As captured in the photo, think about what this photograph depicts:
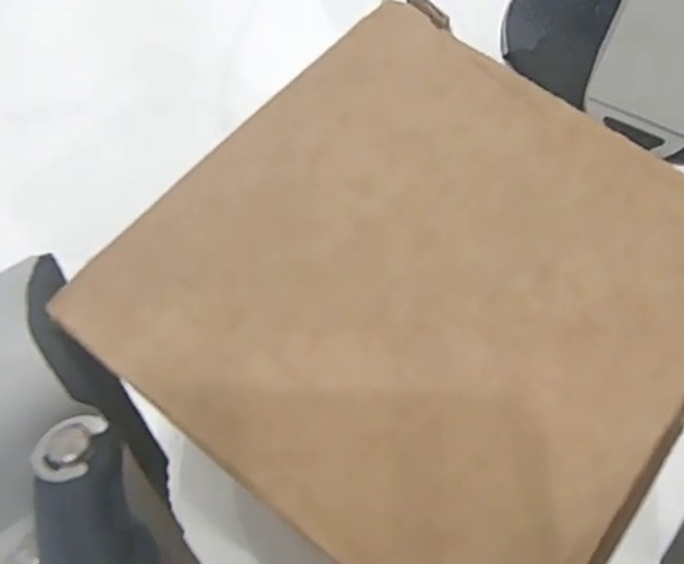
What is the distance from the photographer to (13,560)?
8.3 centimetres

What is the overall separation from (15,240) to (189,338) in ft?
0.405

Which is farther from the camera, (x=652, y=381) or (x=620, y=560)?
(x=620, y=560)

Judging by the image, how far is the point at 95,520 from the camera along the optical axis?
0.252 ft

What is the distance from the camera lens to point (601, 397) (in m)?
0.086

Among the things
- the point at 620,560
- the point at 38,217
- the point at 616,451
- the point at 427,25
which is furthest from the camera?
the point at 38,217

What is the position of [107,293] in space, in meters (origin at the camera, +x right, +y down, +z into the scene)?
(-0.034, 0.002, 0.097)

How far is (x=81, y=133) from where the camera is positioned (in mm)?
208

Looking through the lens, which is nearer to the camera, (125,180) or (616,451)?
(616,451)

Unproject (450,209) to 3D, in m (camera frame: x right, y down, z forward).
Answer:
(0.018, -0.012, 0.100)

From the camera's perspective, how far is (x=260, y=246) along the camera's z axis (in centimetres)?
9.9

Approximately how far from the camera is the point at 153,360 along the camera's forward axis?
9.2 centimetres

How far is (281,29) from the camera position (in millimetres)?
227

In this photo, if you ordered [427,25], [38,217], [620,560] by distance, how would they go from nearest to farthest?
[427,25], [620,560], [38,217]

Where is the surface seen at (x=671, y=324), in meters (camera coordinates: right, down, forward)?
(0.050, 0.007, 0.090)

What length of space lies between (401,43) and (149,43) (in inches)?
5.43

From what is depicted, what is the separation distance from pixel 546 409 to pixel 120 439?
58 millimetres

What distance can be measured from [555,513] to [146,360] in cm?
6.0

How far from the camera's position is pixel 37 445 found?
0.278 ft

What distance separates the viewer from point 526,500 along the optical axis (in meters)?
0.081

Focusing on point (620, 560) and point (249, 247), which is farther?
point (620, 560)

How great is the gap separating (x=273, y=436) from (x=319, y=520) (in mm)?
12

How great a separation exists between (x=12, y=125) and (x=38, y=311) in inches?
5.36
